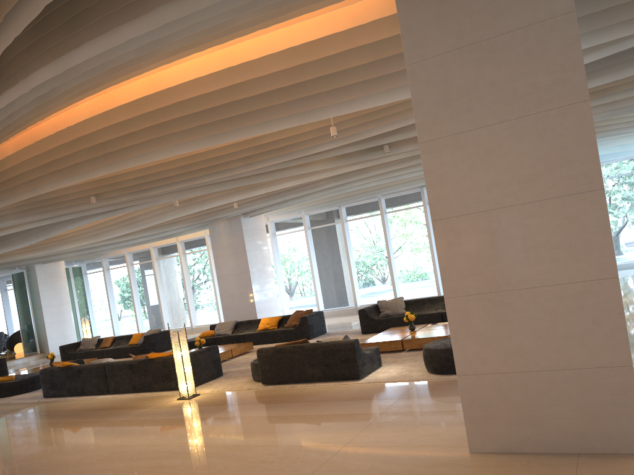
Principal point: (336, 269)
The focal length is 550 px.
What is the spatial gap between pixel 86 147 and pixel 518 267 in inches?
233

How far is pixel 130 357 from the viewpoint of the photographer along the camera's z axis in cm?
1553

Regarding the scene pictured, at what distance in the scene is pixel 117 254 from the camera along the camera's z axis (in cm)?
2204

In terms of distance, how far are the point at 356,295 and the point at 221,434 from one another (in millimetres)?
11665

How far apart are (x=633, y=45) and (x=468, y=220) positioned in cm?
357

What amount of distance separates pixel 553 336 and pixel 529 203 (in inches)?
39.3

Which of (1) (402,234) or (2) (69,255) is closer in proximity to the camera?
(1) (402,234)

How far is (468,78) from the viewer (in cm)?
415

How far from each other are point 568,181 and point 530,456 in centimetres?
205

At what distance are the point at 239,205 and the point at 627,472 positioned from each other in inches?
485

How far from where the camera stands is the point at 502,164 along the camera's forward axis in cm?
410

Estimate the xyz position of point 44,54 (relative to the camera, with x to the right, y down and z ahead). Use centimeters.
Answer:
(-229, -169, 433)

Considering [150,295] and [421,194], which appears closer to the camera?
[421,194]

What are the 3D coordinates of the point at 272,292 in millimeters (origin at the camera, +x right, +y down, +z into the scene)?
(-2005, 744, 17227)

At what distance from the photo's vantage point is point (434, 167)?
4319mm

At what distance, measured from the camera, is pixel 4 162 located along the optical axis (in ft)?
26.4

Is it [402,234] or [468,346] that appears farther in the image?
[402,234]

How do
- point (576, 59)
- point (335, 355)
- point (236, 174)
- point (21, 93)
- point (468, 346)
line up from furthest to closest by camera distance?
1. point (236, 174)
2. point (335, 355)
3. point (21, 93)
4. point (468, 346)
5. point (576, 59)

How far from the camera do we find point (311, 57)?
19.1 feet

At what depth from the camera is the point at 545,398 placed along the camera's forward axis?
13.4 ft

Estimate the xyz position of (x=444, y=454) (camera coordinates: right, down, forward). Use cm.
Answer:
(87, 150, 443)

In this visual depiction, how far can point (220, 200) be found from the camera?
12771mm

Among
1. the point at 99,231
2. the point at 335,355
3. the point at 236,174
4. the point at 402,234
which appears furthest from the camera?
the point at 402,234
